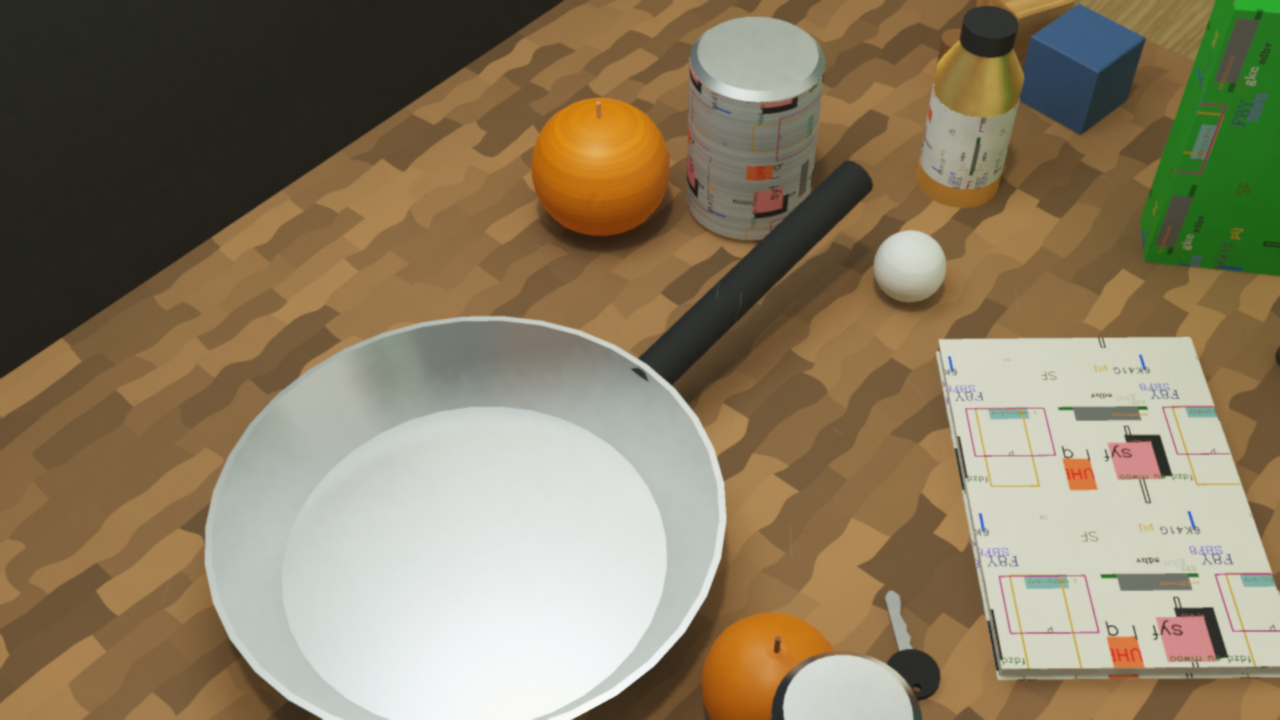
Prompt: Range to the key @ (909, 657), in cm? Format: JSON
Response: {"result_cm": 67.1}

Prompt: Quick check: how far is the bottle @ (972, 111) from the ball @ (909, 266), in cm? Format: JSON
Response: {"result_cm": 10.1}

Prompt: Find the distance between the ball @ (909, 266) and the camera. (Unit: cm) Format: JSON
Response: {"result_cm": 79.4}

